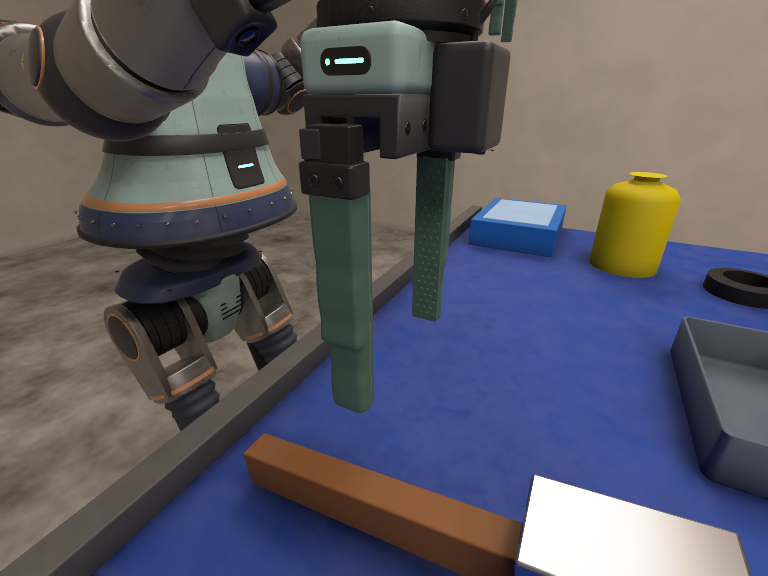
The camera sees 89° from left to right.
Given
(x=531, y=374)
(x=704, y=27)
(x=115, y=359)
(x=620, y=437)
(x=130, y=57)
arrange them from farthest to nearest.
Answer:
(x=704, y=27) > (x=115, y=359) > (x=531, y=374) > (x=620, y=437) > (x=130, y=57)

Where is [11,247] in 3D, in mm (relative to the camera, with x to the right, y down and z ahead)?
(-3114, -339, 3260)

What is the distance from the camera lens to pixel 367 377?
17.0 cm

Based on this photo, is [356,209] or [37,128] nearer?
[356,209]

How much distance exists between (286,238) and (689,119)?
3219mm

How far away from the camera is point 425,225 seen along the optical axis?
225mm

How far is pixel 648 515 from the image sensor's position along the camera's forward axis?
212 millimetres

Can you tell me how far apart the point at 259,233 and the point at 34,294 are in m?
1.74

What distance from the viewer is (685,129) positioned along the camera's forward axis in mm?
2642

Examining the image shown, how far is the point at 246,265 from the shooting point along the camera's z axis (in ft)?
2.82

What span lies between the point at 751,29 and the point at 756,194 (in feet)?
3.29

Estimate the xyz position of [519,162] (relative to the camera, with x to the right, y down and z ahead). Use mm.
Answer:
(1110, -1028, 3195)

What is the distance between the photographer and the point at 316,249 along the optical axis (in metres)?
0.14

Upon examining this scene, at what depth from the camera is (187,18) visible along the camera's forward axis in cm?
19.1

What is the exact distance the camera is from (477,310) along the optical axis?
61.5 cm

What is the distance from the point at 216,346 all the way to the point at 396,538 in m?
2.01

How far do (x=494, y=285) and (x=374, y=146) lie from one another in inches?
23.07

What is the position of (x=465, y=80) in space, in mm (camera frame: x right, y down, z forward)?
(28, -72, 135)

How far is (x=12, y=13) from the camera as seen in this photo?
2.98 m

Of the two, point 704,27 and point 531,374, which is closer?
point 531,374

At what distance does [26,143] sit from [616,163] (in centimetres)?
468.7

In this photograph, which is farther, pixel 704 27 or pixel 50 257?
pixel 50 257

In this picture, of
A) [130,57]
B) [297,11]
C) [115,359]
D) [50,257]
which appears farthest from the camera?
[297,11]
